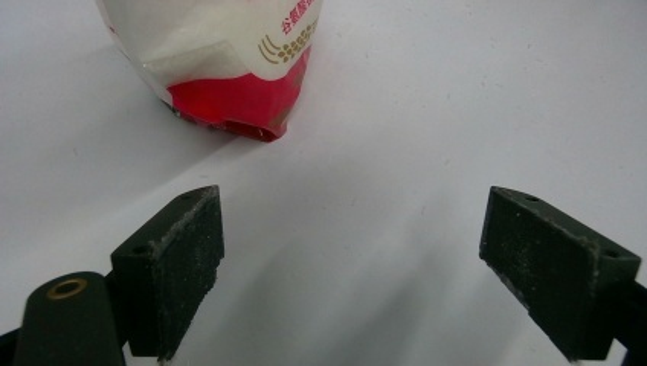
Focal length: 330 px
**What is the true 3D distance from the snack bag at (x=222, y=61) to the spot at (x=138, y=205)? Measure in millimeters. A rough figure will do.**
70

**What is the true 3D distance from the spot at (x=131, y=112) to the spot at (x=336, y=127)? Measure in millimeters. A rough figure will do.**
97

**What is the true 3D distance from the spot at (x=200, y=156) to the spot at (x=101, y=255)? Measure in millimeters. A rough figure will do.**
53

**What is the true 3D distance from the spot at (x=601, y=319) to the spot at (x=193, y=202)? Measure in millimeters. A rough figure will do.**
93

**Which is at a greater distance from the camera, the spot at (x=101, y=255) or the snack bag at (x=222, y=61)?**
spot at (x=101, y=255)

